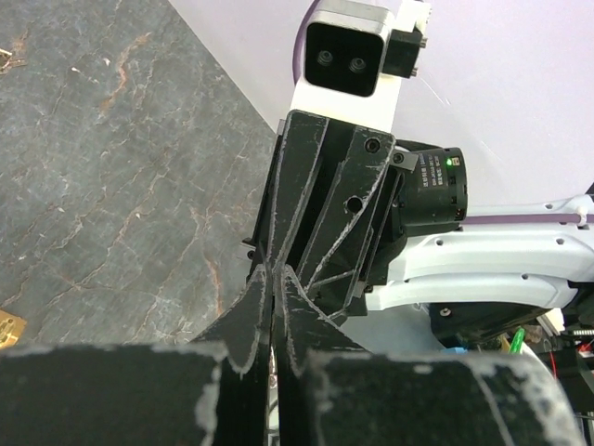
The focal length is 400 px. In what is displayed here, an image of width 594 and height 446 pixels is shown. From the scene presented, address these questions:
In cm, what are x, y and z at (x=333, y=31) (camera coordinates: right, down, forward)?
(1.8, -9.5, 20.0)

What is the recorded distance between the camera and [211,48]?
2.103ft

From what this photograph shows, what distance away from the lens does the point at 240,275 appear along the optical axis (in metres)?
0.51

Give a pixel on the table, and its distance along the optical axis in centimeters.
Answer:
(84, 167), 41.6 centimeters

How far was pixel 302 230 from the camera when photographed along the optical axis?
20.6 cm

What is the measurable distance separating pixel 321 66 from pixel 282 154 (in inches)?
2.17

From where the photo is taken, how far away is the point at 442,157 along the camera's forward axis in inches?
11.28

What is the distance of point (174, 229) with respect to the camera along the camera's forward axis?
467 mm

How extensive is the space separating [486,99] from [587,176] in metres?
0.19

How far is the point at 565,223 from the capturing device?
34.3 cm

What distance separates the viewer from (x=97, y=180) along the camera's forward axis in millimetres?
421

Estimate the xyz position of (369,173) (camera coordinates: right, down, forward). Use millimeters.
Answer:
(36, -25, 201)

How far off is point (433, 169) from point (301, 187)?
0.415ft

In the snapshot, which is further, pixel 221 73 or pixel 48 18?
pixel 221 73

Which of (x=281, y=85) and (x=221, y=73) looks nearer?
(x=221, y=73)

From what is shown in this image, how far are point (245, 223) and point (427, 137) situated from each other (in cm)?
32.0

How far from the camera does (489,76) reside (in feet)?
1.85

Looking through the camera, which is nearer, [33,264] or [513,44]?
[33,264]
